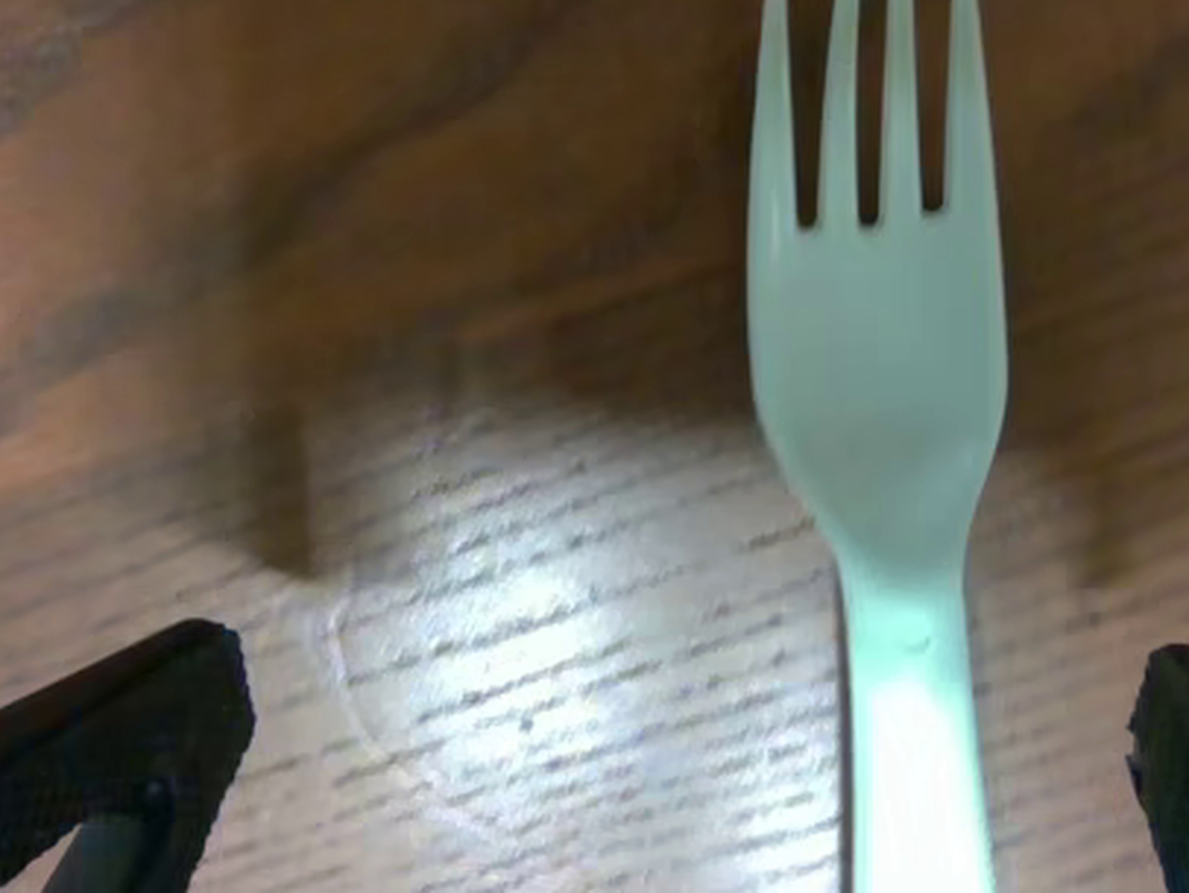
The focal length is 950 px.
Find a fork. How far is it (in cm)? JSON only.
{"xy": [877, 294], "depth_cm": 9.6}
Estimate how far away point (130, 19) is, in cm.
9.4
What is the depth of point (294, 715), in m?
0.114
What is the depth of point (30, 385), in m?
0.104
